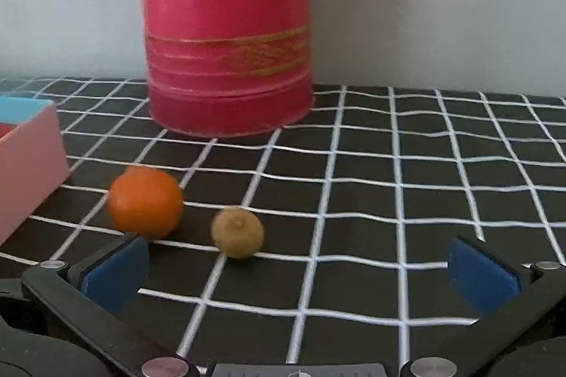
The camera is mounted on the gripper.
The orange at 145,202 has a depth from the camera of 22.8 centimeters.
Between the yellowish fruit at 237,230 and the orange at 145,202, the distance is 5.1 centimeters.
The physical width of the yellowish fruit at 237,230 comes out to 2.6 centimeters.
